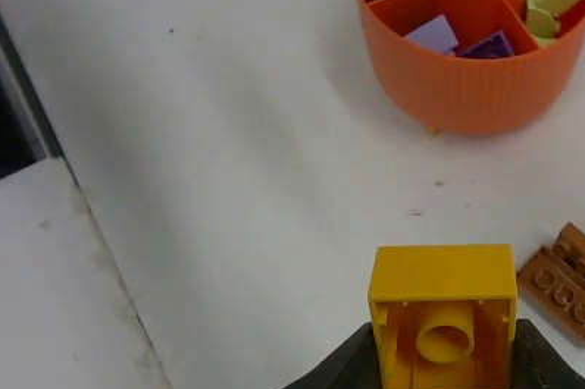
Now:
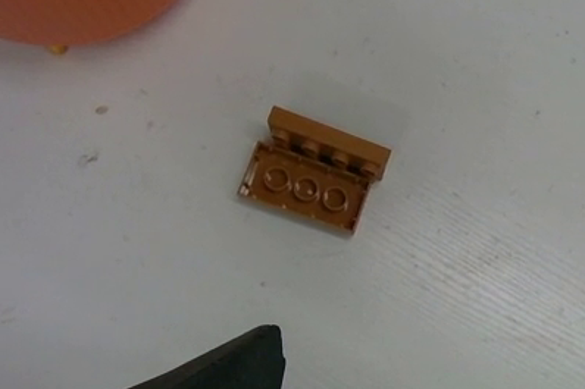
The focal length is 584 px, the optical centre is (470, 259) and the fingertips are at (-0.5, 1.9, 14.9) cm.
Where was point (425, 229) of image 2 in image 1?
out of view
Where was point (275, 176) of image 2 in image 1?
[544, 276]
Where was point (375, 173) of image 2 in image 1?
out of view
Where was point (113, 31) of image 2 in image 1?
[472, 132]
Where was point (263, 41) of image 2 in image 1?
[574, 176]
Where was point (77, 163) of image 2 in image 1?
[406, 213]
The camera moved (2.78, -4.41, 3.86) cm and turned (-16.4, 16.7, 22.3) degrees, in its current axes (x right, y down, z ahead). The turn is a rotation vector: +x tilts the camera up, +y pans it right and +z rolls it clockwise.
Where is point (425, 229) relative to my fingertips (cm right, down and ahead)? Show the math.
Same point in image 1: out of view, so can't triangulate
Estimated depth ≈ 33.3 cm
Right of the camera = (x − centre x) × depth / focal length = (425 − 470) × 33.3 / 584 = -2.6 cm
Down from the camera = (y − centre y) × depth / focal length = (229 − 259) × 33.3 / 584 = -1.7 cm
From the fingertips = (right, down, depth) − fingertips = (-2.6, -1.7, 33.3) − (-0.5, 1.9, 14.9) = (-2.1, -3.6, 18.4) cm
If I closed now, would that point be between the fingertips? no
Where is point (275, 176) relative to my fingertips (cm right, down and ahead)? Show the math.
Same point in image 1: (544, 276)
Lens distortion: small
With the camera's turn undone = (544, 276) rotated by (16.4, -16.7, -22.3) degrees = (342, 111)
Disparity in x = 342 − 275 = 67 px
Pixels from centre = 342 − 470 = -128 px
Depth = (focal length × move right − pixels from centre × move ahead) / disparity = (584 × 2.78 − (-128) × 3.86) / 67 = (1623.52 − (-494.08)) / 67 = 2117.6 / 67 = 31.6 cm
Right of the camera = (x − centre x) × depth / focal length = (275 − 470) × 31.6 / 584 = -10.6 cm
Down from the camera = (y − centre y) × depth / focal length = (176 − 259) × 31.6 / 584 = -4.5 cm
From the fingertips = (right, down, depth) − fingertips = (-10.6, -4.5, 31.6) − (-0.5, 1.9, 14.9) = (-10.1, -6.4, 16.7) cm
If I closed now, would that point be between the fingertips? no
